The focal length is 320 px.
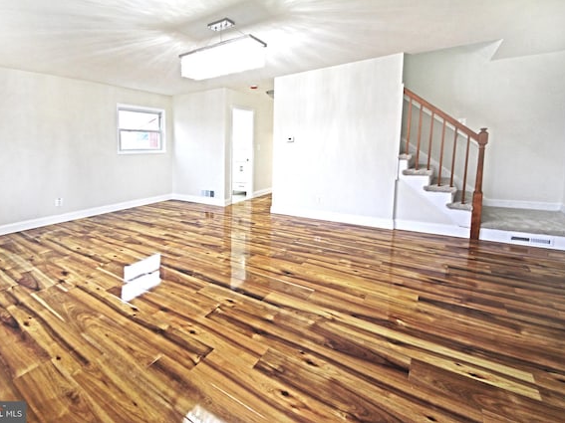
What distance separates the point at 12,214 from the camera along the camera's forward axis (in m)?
4.45

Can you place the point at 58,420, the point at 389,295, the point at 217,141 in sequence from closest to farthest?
the point at 58,420 < the point at 389,295 < the point at 217,141

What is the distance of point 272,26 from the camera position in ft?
10.1

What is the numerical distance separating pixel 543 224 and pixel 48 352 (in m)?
5.14

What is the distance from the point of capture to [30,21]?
2.79m

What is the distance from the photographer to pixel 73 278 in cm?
282

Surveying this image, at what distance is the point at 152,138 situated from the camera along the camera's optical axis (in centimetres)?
660

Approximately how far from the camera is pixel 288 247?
382cm

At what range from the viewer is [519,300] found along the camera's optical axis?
8.36ft

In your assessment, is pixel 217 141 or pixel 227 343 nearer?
pixel 227 343

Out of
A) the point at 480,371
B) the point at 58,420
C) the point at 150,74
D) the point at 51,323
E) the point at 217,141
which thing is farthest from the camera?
the point at 217,141

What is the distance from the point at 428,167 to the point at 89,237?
15.7 ft

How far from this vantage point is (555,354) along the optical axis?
188 cm

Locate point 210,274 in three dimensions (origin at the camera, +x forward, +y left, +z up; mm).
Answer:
(2957, 678, -592)

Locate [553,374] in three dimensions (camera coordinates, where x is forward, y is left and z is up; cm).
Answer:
(171, -144, -87)

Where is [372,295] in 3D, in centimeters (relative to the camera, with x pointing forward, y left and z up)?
(259, -73, -68)

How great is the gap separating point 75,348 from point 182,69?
3.17m

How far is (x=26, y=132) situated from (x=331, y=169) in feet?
15.0

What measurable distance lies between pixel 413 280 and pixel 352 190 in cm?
224

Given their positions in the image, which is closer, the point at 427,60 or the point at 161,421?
the point at 161,421

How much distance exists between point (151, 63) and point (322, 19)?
99.0 inches

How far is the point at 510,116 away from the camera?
486 cm

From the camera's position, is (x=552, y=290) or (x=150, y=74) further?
(x=150, y=74)
